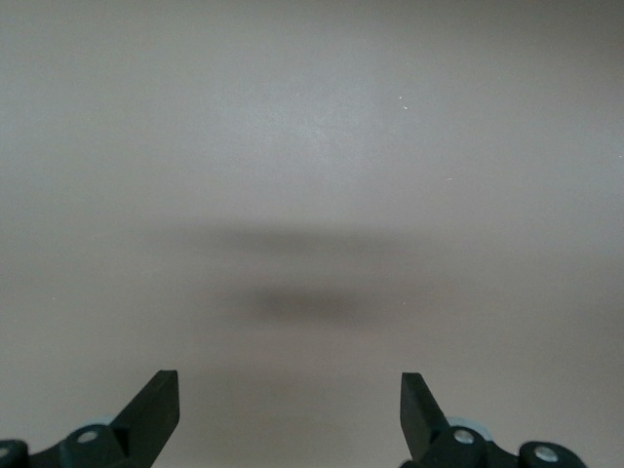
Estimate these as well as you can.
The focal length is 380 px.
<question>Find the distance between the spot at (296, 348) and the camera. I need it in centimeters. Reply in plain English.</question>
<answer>The z-distance from the camera to the spot at (296, 348) is 47.9 cm.</answer>
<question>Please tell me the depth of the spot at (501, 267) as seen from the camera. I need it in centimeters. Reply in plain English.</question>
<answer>From where the picture was taken, the spot at (501, 267) is about 46.5 cm away.</answer>
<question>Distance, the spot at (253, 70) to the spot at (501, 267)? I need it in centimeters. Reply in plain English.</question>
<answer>The 3D distance between the spot at (253, 70) and the spot at (501, 267) comes to 37.7 cm.</answer>
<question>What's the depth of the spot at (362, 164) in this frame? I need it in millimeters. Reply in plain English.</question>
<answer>From where the picture was taken, the spot at (362, 164) is about 445 mm away.</answer>
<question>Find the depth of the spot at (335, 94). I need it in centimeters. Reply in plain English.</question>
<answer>The camera sees the spot at (335, 94) at a depth of 43.2 cm.</answer>
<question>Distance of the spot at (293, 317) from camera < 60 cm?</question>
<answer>Yes.</answer>
